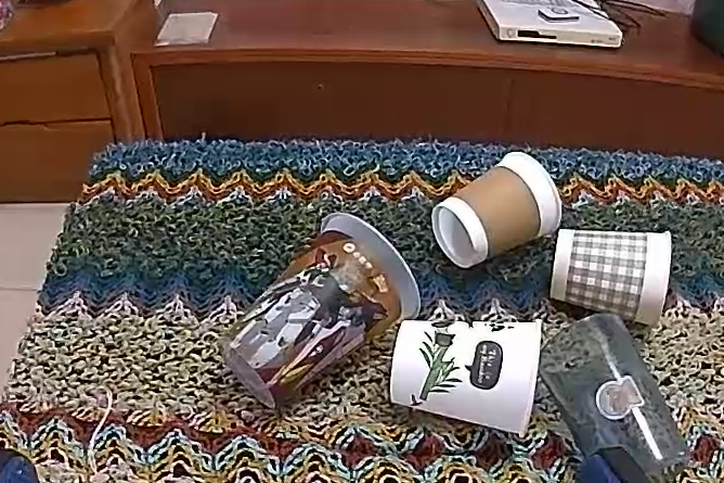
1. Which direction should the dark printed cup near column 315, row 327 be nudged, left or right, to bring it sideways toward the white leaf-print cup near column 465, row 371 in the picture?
Right.
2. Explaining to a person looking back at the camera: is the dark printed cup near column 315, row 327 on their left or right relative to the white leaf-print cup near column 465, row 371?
Right.
